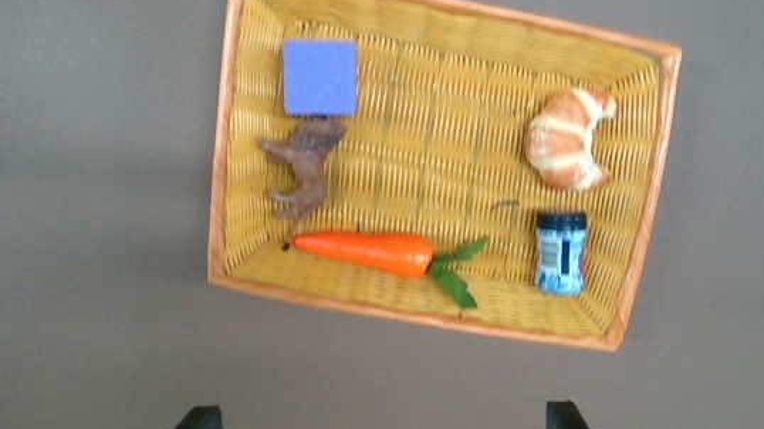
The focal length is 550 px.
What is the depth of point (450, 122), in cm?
53.7
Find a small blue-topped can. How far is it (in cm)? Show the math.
Position in the image: (560, 230)
Edges: (561, 212), (561, 293)
Span in the image = 293 - 212 = 81 px
True span ≈ 7.7 cm
Depth = focal length * true span / span in the image = 550 * 7.7 / 81 = 52.3 cm
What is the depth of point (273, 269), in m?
0.51
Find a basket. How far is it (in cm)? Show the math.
Position in the image: (456, 74)
Edges: (218, 120), (656, 202)
Span in the image = sqrt((656 - 218)^2 + (202 - 120)^2) = 446 px
True span ≈ 39.3 cm
Depth = focal length * true span / span in the image = 550 * 39.3 / 446 = 48.5 cm
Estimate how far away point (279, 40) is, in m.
0.51
